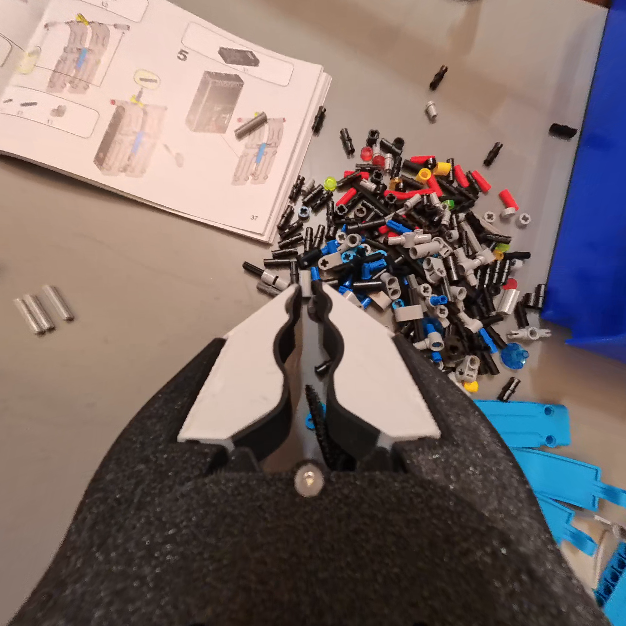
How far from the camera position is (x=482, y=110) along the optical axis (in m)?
0.183

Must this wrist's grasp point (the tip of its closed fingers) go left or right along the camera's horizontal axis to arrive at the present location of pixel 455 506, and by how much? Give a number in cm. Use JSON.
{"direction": "right", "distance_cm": 2.7}

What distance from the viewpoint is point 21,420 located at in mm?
144

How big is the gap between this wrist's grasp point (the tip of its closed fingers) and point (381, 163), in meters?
0.095

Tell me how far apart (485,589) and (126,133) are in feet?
0.769

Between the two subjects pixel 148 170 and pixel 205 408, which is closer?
pixel 205 408

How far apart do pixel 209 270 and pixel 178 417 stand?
0.111 meters

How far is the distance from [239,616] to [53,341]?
0.181 metres

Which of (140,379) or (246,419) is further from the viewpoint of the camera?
(140,379)

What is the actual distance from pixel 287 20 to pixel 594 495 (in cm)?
35.5

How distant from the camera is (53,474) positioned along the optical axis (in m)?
0.142

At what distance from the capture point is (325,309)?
0.411 feet

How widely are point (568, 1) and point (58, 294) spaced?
0.409 meters

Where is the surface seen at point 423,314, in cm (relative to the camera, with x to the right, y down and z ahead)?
(6.7, 0.1, 15.9)

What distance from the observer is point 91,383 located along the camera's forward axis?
149 mm

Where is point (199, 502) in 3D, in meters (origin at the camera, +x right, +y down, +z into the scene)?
(-0.021, 0.035, 0.048)

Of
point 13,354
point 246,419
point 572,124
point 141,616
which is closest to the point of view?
point 141,616

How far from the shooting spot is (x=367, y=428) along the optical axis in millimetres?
65

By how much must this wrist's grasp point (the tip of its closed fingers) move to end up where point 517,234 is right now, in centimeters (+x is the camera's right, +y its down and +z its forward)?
(13.6, -3.7, 2.1)

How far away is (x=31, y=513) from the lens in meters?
0.139

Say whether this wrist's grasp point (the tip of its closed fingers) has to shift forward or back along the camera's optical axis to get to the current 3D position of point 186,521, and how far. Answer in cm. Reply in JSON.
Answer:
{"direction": "back", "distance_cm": 10.6}

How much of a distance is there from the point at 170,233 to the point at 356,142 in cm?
13.5

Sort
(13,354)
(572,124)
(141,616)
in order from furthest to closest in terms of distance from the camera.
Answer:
1. (572,124)
2. (13,354)
3. (141,616)

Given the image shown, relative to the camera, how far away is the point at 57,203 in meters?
0.160

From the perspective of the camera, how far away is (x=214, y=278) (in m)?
0.160

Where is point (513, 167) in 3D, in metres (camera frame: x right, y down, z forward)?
(0.137, -0.099, 0.179)
